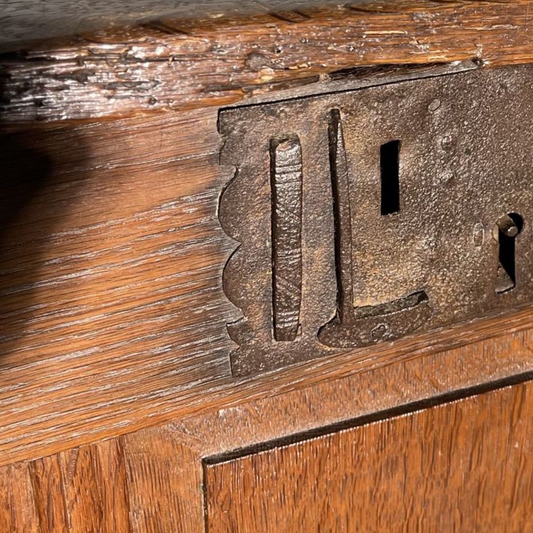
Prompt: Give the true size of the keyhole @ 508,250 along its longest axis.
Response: I make the keyhole @ 508,250 about 34 millimeters.

